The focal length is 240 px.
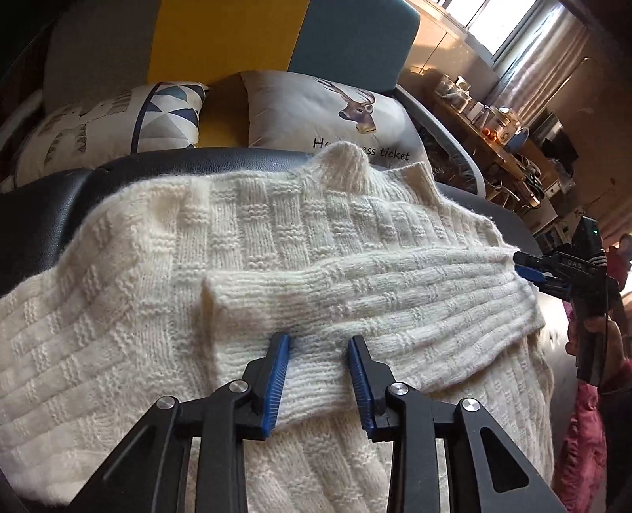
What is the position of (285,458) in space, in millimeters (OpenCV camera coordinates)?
(-14, 91, 83)

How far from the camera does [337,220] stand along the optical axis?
16.7cm

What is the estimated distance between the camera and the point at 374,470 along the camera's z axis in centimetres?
8.9

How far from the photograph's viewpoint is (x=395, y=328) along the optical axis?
0.459 ft

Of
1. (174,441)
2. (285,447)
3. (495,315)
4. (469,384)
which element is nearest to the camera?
(174,441)

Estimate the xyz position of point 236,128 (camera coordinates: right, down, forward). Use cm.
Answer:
(-19.0, -31.2, 51.1)

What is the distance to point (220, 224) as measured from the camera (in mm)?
134

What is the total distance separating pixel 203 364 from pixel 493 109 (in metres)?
1.394

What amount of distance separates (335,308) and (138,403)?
11.4cm

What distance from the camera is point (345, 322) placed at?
0.425ft

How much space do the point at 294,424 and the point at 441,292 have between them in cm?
14.4

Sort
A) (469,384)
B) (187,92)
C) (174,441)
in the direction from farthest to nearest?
(187,92) → (469,384) → (174,441)

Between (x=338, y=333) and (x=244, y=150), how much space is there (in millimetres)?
183

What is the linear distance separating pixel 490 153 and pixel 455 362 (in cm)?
96.1

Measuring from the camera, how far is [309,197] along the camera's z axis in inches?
6.52

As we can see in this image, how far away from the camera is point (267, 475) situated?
0.075 meters

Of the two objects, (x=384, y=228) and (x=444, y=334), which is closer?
(x=444, y=334)

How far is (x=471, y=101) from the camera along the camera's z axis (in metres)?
0.801

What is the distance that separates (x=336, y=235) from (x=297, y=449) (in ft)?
0.421

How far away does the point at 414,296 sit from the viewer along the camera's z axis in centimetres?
15.9

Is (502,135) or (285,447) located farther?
(502,135)

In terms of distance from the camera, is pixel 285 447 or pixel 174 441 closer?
pixel 174 441

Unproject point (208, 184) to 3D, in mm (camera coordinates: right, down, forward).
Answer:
(-69, -48, 143)
